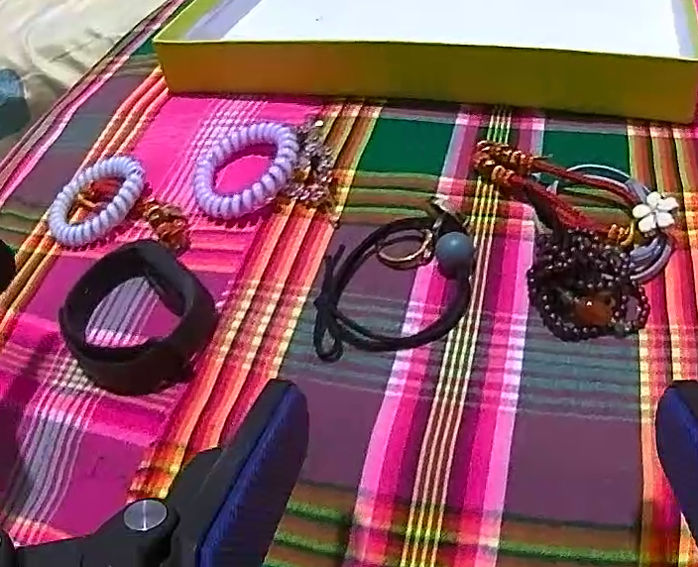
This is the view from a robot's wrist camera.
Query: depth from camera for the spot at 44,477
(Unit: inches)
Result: Somewhere near 7.3 in.
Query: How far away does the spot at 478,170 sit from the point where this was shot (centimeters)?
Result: The depth is 23.4 cm.
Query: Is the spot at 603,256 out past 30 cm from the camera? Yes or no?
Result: No.
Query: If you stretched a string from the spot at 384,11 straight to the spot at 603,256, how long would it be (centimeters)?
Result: It's about 22.8 cm.
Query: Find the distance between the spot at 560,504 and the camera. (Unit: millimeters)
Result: Around 147 mm.
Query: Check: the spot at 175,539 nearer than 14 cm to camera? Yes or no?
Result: Yes.
